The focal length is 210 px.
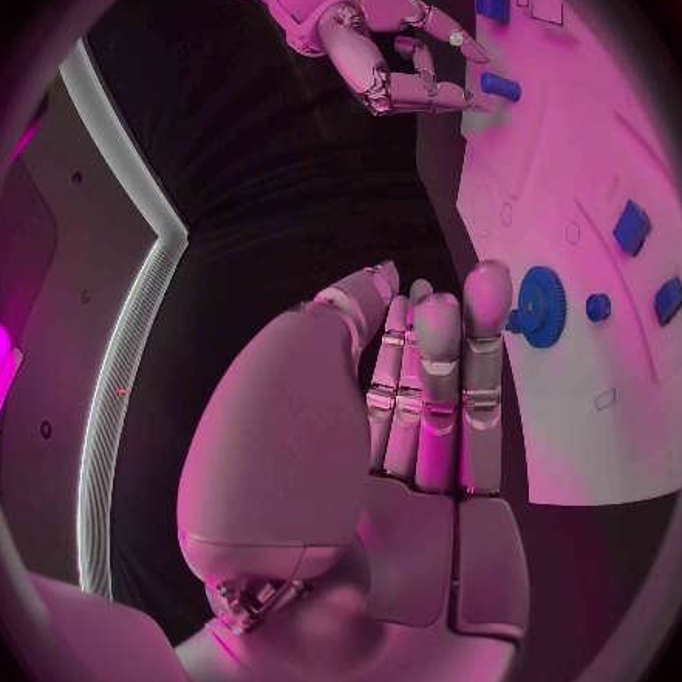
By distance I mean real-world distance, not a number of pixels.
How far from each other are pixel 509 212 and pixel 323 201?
1.03m

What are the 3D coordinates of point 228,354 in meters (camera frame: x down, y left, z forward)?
(0.045, 0.487, 0.830)

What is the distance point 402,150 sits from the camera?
0.90 metres

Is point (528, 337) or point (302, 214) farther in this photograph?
point (302, 214)

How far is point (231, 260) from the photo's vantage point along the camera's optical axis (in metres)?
1.06

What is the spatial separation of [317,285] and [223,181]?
39.34 inches

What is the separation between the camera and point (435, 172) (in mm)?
400

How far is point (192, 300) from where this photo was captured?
3.366ft

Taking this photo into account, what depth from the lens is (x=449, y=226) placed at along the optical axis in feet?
1.20

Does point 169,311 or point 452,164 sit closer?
point 452,164

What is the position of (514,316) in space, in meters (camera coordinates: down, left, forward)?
(-0.023, -0.181, 0.175)

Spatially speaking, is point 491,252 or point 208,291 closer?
point 491,252

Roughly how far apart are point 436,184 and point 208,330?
40.85 inches

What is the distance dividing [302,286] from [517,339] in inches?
30.97

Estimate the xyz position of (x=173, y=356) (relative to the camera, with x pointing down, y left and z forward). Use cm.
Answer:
(5.7, 89.1, 91.2)

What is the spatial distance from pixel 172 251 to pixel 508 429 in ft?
6.15

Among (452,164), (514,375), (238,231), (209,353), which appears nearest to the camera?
(514,375)

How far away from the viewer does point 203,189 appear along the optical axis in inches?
45.77

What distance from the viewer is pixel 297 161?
1.03 m

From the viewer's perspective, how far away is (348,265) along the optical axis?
85.0 cm

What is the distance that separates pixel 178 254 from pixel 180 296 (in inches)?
15.43

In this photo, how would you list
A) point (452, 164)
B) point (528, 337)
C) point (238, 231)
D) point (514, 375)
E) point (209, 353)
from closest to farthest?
1. point (528, 337)
2. point (514, 375)
3. point (452, 164)
4. point (209, 353)
5. point (238, 231)

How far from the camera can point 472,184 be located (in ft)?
0.81
